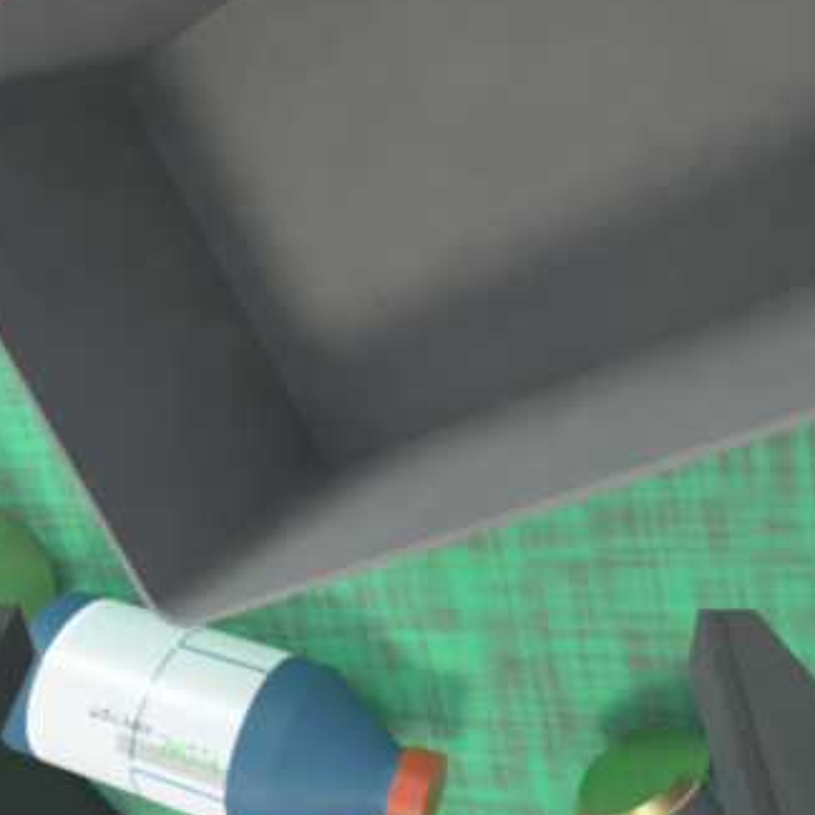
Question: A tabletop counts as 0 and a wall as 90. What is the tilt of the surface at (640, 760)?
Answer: 90 degrees

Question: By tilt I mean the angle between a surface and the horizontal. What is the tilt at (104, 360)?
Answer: 90 degrees

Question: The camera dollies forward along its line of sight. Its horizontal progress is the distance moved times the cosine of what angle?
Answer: 59 degrees

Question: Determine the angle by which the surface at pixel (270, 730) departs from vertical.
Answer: 39 degrees

